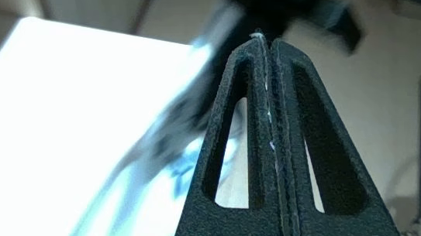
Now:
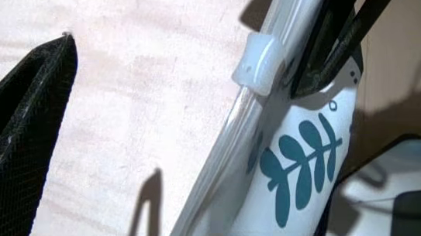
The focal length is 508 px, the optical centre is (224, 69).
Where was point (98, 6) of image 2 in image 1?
[64, 121]
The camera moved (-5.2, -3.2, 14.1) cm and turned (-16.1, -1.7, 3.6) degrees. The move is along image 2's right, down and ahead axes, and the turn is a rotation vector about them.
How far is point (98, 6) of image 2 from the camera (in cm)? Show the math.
Match in image 1: (64, 121)
Lens distortion: small
Corrected for the turn = (64, 121) rotated by (16.1, 1.7, -3.6) degrees = (78, -13)
Disparity in x = 78 - 98 = -20 px
Pixels from centre = 78 - 224 = -146 px
Depth = (focal length * move right - pixels from centre * move ahead) / disparity = (508 * (-5.2) - (-146) * 14.1) / (-20) = (-2641.6 - (-2058.6)) / (-20) = -583 / (-20) = 29.1 cm
